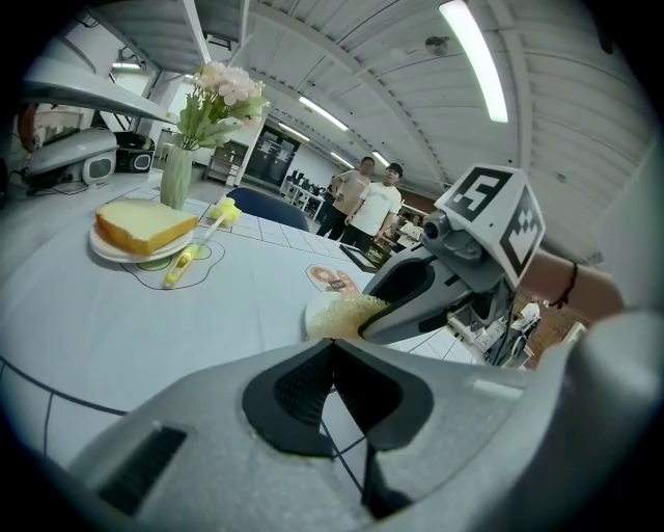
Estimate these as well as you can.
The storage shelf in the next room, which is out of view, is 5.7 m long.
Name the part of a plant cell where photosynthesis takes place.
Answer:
The chloroplast
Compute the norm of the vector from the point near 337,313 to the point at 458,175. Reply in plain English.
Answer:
roughly 4.39 m
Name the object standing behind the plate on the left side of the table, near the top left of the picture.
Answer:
It is a pale green vase holding pink and white flowers.
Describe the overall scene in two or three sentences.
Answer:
A wrist or gripper camera looks across a white table in an indoor workspace with a curved, ribbed ceiling. Food, flowers and a few small items sit on the table, and a second gripper with black-and-white markers reaches in from the right. Two people stand in the background.
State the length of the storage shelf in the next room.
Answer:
The storage shelf is 5.7 m long.
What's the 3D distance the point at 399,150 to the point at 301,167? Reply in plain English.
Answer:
Close to 3.02 m.
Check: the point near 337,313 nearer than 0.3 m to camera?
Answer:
Yes
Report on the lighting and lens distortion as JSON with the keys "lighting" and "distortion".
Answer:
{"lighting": "bright indoor light from ceiling tube lights", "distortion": "strong fisheye with dark corners"}
